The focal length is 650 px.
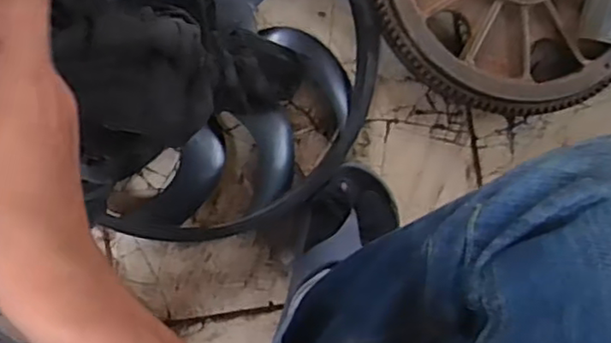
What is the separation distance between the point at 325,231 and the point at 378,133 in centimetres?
13.2

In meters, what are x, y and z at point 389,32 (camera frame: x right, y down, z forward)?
(0.083, -0.144, 0.674)

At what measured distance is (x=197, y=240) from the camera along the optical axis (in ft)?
2.14

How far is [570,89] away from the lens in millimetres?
708

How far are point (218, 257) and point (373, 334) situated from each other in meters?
0.25

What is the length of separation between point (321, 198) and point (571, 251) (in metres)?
0.38

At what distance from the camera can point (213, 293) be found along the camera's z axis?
660 mm

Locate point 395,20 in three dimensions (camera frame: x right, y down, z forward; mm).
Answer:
(88, -154, 669)

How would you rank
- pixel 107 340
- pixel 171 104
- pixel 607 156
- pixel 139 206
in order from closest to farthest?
pixel 107 340
pixel 607 156
pixel 171 104
pixel 139 206

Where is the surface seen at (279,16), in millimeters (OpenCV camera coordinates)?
(-30, -164, 676)

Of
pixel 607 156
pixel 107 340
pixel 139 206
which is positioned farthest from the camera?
pixel 139 206

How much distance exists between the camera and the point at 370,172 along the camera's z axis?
691 millimetres

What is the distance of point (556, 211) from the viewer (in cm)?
29.8

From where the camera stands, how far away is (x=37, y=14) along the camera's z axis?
255 millimetres

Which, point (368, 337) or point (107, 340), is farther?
point (368, 337)

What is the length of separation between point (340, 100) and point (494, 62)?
0.16 m

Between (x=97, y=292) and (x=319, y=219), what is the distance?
0.41 metres

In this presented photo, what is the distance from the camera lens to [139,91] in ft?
1.47

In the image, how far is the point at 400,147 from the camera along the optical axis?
71.7cm

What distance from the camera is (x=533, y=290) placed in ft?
0.97

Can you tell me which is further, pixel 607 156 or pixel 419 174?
pixel 419 174

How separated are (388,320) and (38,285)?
0.810 ft

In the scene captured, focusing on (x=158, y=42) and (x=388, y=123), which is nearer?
(x=158, y=42)
